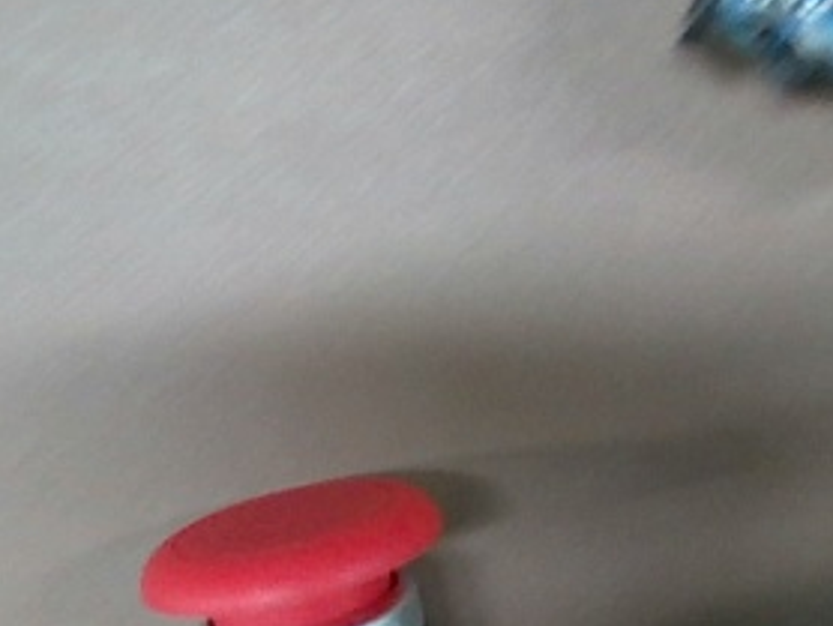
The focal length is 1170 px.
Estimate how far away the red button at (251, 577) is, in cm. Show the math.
True span: about 3.7 cm
Edges: (148, 603), (439, 531)
Span in the image = sqrt((439 - 148)^2 + (603 - 531)^2) = 300 px
Depth = focal length * true span / span in the image = 1170 * 3.7 / 300 = 14.4 cm
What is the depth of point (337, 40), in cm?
16.8
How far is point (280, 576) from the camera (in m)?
0.139
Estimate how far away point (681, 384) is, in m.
0.175
